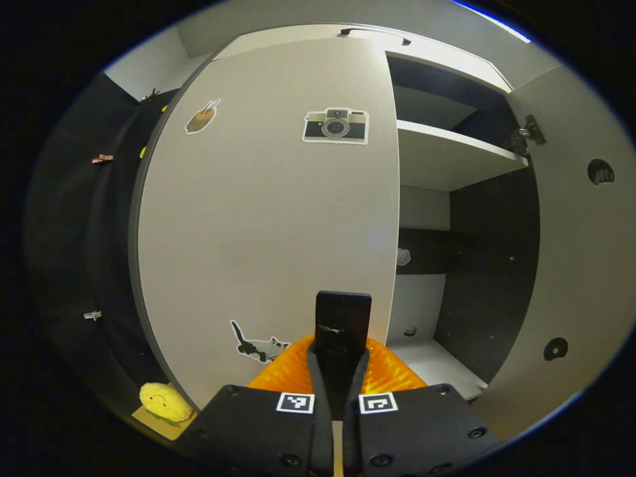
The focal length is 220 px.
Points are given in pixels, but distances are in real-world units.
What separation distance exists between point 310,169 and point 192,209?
107 mm

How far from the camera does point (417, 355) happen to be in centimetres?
40.1

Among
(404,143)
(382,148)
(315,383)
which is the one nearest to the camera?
(315,383)

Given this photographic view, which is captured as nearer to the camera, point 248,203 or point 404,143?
point 248,203

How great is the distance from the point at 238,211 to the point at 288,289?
7.8 centimetres

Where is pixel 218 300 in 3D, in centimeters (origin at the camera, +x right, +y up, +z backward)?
(-8.4, -5.8, -15.7)

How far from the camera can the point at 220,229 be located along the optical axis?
15.7 cm

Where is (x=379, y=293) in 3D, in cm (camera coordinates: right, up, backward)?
(4.4, -4.6, -14.6)

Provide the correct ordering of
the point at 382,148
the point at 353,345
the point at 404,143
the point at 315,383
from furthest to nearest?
the point at 404,143, the point at 382,148, the point at 353,345, the point at 315,383

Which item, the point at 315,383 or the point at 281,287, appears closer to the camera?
the point at 315,383

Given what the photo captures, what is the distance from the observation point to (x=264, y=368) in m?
0.154

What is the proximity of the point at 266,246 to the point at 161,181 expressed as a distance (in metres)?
0.140

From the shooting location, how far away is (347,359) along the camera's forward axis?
0.104m

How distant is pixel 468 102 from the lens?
0.817 ft

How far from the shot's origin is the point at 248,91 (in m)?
0.163

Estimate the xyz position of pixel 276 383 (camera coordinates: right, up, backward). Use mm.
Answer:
(-21, -76, -76)

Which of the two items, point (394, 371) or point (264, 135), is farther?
point (264, 135)

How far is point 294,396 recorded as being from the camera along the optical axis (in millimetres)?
62

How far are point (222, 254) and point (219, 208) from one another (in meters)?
0.042

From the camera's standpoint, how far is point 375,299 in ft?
0.476

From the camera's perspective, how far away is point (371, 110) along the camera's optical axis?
15.3cm

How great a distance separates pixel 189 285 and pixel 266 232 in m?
0.092

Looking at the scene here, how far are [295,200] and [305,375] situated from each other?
0.424ft
